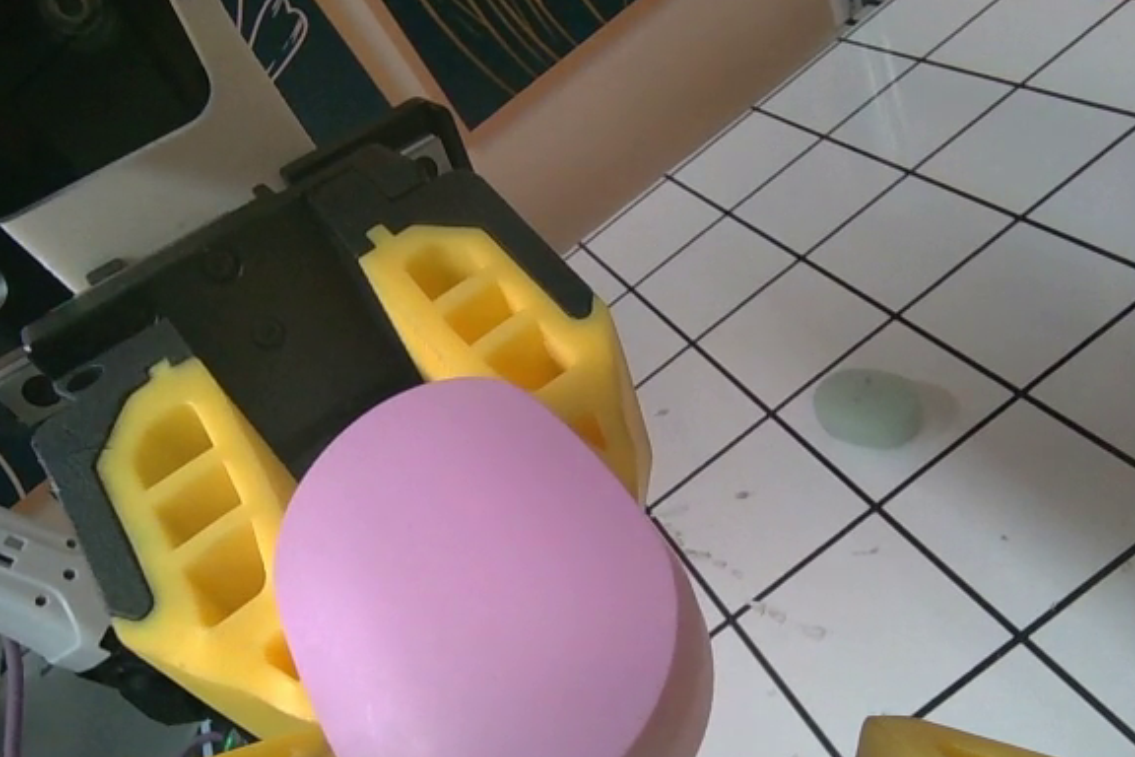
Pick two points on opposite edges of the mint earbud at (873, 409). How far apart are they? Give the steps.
Actual size ~ 6.3 cm
Edges: (812, 401), (923, 417)
Size in pixels = sqrt((923 - 812)**2 + (417 - 401)**2) = 112 px
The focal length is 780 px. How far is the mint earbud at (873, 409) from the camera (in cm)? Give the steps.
Distance = focal length * actual size / size in pixels = 780 * 6.3 / 112 = 43.9 cm
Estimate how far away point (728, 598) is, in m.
0.44
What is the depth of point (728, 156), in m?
0.68
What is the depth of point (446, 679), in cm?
7.4
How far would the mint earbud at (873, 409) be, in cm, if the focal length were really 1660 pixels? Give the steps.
Distance = focal length * actual size / size in pixels = 1660 * 6.3 / 112 = 93.4 cm
